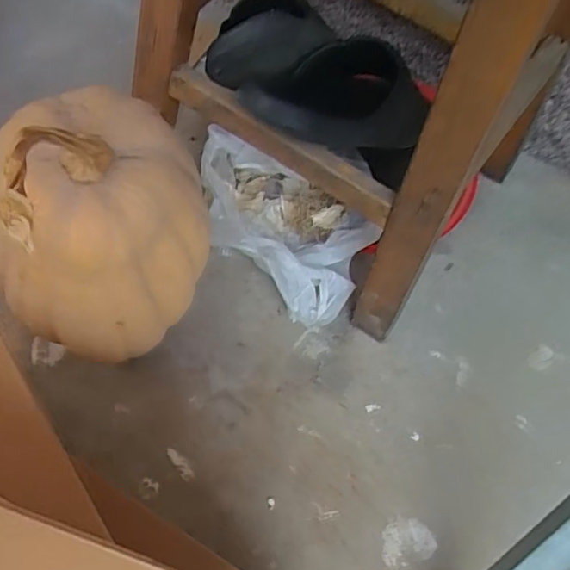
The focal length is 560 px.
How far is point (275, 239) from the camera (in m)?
0.50
